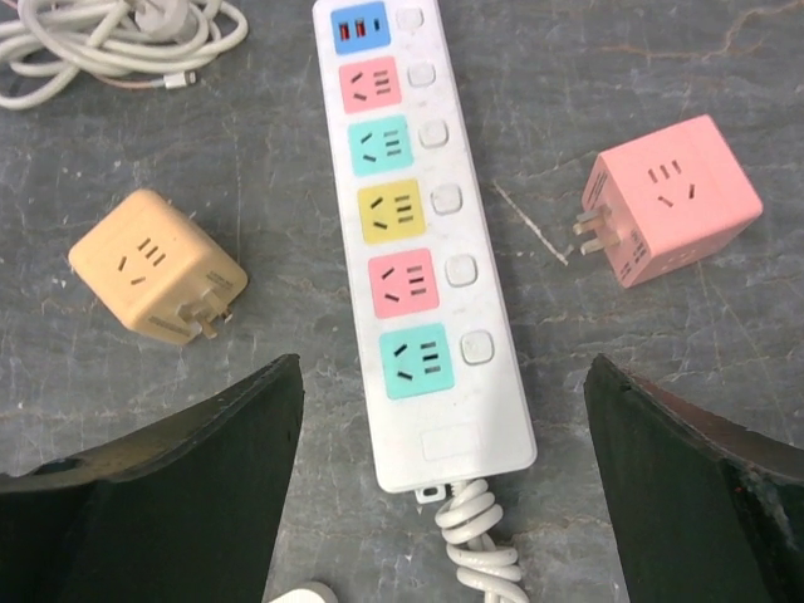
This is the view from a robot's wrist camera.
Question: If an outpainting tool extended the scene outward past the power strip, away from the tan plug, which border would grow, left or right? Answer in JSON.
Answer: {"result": "right"}

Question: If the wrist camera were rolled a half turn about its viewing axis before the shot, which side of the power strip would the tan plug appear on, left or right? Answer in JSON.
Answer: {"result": "right"}

